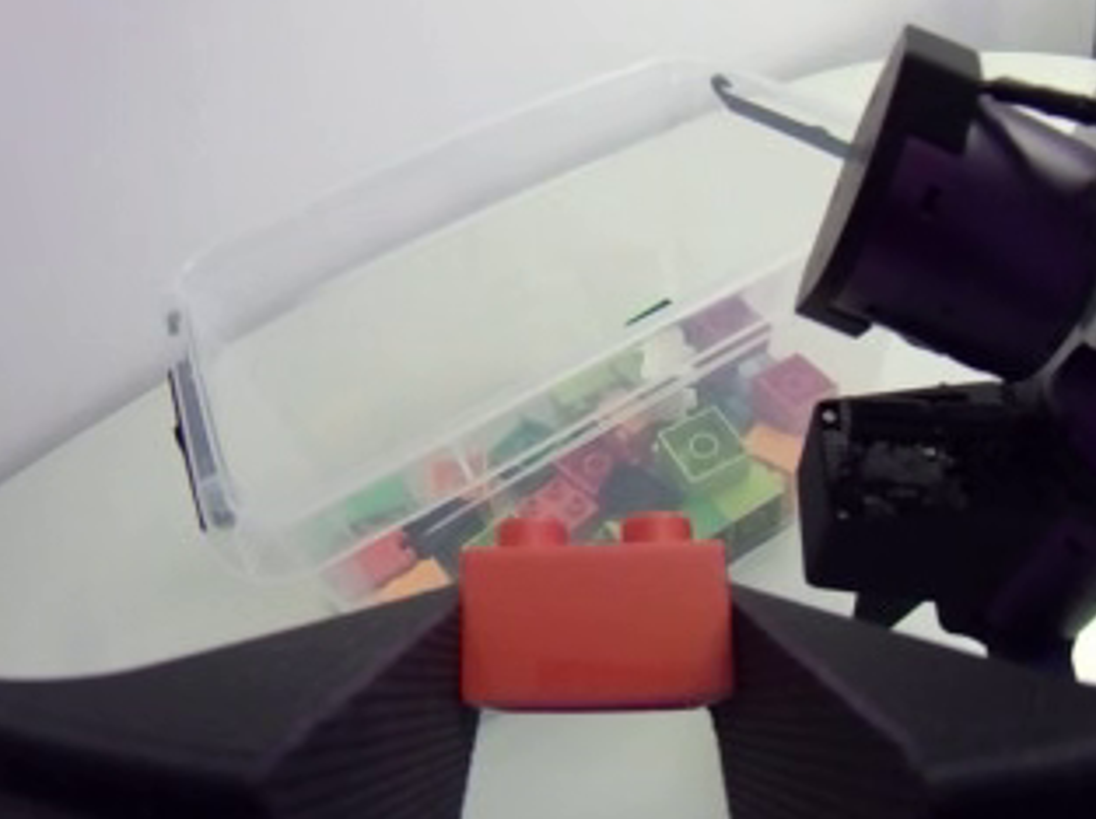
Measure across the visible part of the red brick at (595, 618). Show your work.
Real span ≈ 2.2 cm
Opposite edges: (593, 538), (598, 713)
Apparent span = √((598 − 593)² + (713 − 538)²) = 175 px
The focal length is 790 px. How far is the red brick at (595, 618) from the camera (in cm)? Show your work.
Distance = focal length × real span ÷ apparent span = 790 × 2.2 ÷ 175 = 9.9 cm
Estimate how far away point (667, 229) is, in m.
0.428
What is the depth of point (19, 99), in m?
0.408
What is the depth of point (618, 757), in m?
0.304
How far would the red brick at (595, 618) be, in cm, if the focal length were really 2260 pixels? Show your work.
Distance = focal length × real span ÷ apparent span = 2260 × 2.2 ÷ 175 = 28.4 cm
